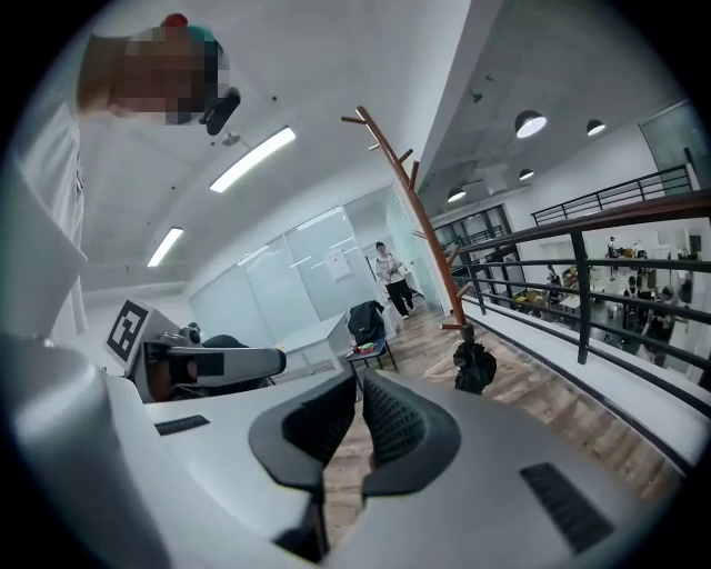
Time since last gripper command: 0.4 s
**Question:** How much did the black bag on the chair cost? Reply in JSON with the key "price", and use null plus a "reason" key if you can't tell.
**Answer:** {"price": null, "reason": "The price can't be told from a photo."}

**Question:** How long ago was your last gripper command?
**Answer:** 0.4 seconds ago.

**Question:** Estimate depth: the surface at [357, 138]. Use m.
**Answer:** Approximately 2.23 m.

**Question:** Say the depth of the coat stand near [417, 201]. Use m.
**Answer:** Approximately 0.50 m.

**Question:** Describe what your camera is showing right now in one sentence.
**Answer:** A wide-angle view past black gripper jaws shows an office's upper floor with a wooden coat stand, glass partitions, a person standing on a wood-look floor, and a railing overlooking a busy area below.

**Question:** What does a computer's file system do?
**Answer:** It organizes how files are stored and found on a storage device.

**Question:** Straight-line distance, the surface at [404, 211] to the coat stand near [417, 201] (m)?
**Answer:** Approximately 2.26 m.

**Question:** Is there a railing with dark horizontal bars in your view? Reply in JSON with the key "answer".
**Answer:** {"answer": "yes"}

